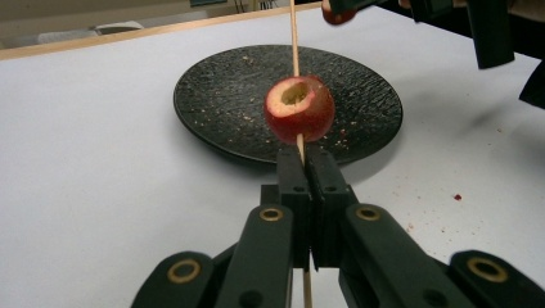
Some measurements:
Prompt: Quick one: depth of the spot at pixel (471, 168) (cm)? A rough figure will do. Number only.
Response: 23

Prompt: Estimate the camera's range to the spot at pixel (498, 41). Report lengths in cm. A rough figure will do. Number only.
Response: 22

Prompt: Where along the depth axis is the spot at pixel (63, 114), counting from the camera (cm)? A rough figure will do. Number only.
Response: 25

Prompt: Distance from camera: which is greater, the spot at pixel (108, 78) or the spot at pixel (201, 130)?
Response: spot at pixel (108, 78)

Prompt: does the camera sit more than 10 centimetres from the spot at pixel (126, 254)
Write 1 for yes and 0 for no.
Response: 1

